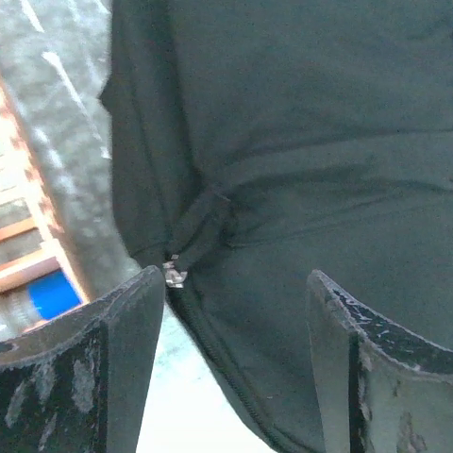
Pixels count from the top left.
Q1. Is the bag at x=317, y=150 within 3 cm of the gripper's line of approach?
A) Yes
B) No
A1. B

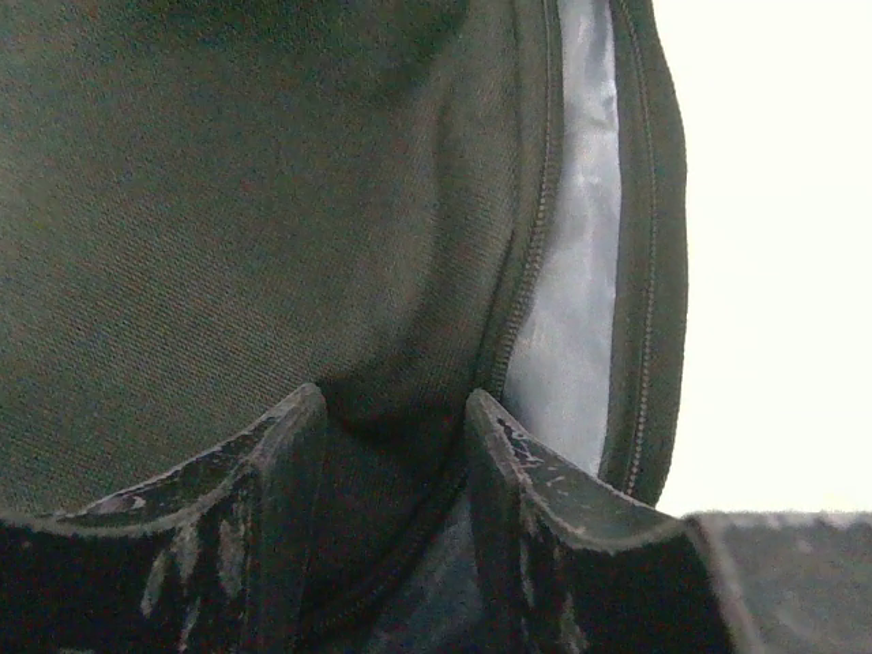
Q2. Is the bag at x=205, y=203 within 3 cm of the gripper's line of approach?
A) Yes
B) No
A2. B

